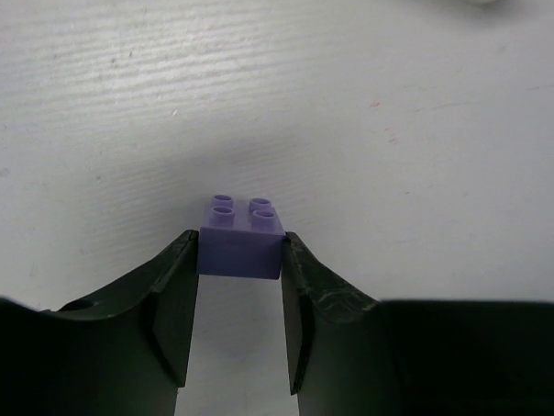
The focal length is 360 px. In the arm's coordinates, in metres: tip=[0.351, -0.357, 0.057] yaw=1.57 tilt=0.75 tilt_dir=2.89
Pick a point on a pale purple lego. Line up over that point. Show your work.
Pale purple lego: at (240, 241)
Spot straight below the gripper: (240, 239)
Offset right in the image ≈ -0.002 m
Offset up in the image ≈ 0.003 m
Image right, in the arm's axes = (cos(yaw), sin(yaw)) = (cos(1.57), sin(1.57)) = (0.001, 1.000)
Image up, in the arm's axes = (-sin(yaw), cos(yaw)) = (-1.000, 0.001)
Move = offset right × image right + offset up × image up = -0.002 × (0.001, 1.000) + 0.003 × (-1.000, 0.001) = (-0.003, -0.002) m
Target = tip + move = (0.351, -0.357) + (-0.003, -0.002) = (0.348, -0.359) m
Distance to move = √((-0.003)² + (-0.002)²) = 0.004 m
Already lined up (within 0.02 m)? 0.004 < 0.02, so yes
